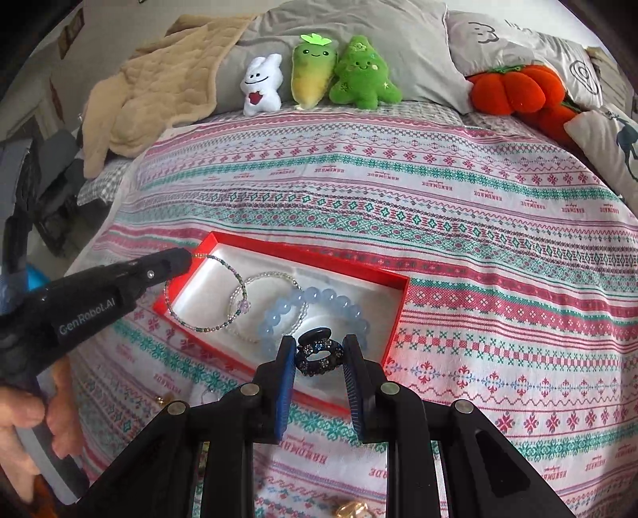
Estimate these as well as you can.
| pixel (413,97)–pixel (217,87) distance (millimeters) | 570 |
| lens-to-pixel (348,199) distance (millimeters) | 268 |
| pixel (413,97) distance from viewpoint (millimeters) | 483 |
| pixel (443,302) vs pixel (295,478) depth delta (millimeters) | 59 |
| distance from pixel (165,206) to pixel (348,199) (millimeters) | 289 |
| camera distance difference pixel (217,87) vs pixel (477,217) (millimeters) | 287 |
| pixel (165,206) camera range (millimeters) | 328 |
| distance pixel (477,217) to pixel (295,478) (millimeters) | 315 |
